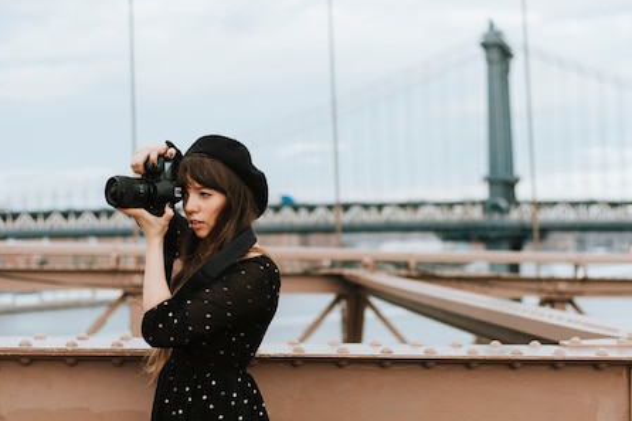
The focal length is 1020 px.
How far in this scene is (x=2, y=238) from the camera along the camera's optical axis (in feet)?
55.1

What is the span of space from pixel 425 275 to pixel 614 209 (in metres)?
30.1

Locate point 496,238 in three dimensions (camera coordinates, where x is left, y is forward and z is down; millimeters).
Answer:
(-6084, 34199, 955)

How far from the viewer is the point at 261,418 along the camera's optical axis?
2.39 m

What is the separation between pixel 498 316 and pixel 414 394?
154 centimetres

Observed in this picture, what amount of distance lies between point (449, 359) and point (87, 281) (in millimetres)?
7185

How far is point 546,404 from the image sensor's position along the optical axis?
2822 millimetres

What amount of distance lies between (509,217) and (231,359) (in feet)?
120

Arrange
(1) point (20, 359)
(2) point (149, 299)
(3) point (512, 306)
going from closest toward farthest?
1. (2) point (149, 299)
2. (1) point (20, 359)
3. (3) point (512, 306)

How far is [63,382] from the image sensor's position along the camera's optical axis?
9.22 ft

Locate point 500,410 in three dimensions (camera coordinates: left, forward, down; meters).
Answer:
(-0.51, 2.83, 0.56)

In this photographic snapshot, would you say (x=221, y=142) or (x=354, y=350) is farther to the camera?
(x=354, y=350)

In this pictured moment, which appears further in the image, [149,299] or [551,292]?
[551,292]

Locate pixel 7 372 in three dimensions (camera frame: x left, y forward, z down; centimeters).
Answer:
(84, 280, 44)

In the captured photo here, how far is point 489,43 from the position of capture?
4508cm

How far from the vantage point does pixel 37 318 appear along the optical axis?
41534 mm

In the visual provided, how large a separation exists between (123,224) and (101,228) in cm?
280

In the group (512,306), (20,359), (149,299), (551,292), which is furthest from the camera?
(551,292)

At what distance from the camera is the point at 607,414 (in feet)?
9.18

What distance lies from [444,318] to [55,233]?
20196mm

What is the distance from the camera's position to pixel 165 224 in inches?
92.7

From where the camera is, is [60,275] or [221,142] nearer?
[221,142]

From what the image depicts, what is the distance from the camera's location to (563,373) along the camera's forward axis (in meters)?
2.82
